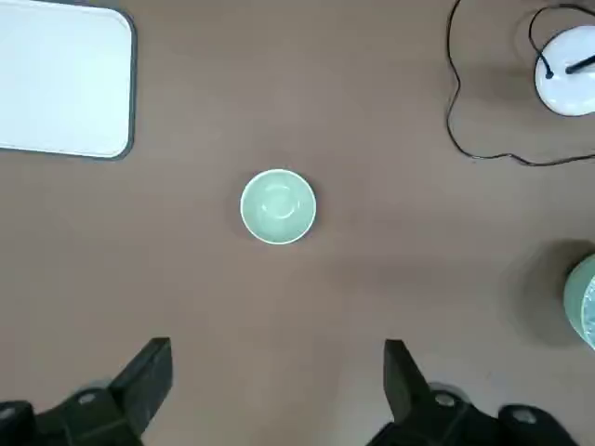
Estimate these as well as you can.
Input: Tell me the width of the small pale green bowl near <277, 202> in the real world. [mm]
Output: That'd be about 124 millimeters.
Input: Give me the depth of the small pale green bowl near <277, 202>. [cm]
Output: It's roughly 62 centimeters from the lens.
